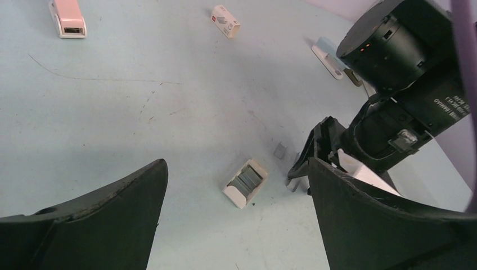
jaw tips to the stapler at (65,11) forward along the gripper's pointing direction:
20.0 cm
side offset from the gripper to the stapler at (65,11):
19.5 cm left
